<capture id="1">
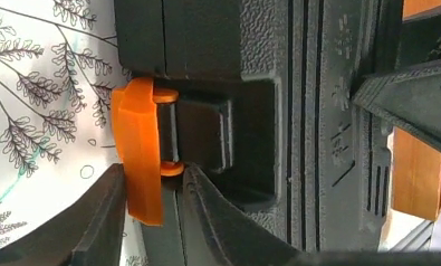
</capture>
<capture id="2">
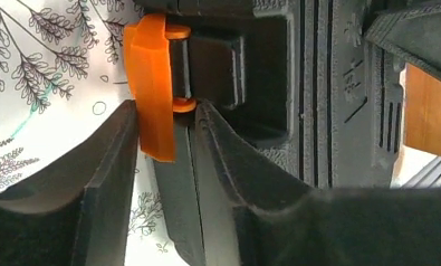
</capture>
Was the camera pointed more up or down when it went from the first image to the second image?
down

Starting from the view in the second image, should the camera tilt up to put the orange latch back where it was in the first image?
yes

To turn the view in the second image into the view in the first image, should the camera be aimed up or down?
up

